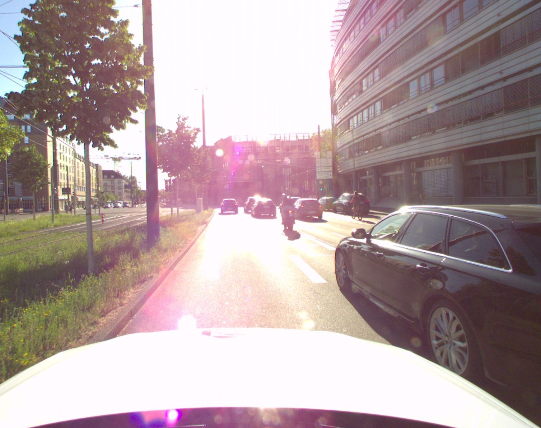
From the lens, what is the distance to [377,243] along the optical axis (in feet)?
15.6

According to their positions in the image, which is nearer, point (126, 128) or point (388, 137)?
point (126, 128)

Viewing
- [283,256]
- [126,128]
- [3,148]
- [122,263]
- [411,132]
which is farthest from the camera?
[3,148]

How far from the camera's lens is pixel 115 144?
6417mm

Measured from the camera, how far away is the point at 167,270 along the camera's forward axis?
690 cm

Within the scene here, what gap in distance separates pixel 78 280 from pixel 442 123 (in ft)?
87.6

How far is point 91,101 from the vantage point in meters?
5.78

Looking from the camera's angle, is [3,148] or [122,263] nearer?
[122,263]

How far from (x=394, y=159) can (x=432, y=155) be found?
12.1 ft

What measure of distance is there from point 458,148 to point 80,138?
24781 millimetres

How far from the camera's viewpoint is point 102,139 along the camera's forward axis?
239 inches

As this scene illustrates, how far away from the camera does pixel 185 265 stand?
7.82 metres

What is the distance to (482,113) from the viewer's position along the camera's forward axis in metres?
22.8

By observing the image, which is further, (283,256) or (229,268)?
(283,256)

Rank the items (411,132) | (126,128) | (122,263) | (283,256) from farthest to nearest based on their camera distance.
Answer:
(411,132), (283,256), (122,263), (126,128)

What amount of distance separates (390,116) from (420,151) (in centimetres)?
551

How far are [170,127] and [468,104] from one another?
19.0 m

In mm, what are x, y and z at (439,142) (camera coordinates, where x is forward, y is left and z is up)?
(26546, -11820, 5134)

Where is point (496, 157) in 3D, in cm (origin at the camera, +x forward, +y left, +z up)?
(2345, -1371, 349)

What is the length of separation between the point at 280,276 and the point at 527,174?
68.6ft

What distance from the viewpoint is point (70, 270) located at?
669cm

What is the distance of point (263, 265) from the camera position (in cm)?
796

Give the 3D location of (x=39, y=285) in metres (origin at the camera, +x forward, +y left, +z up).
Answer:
(5.63, 4.03, -1.23)
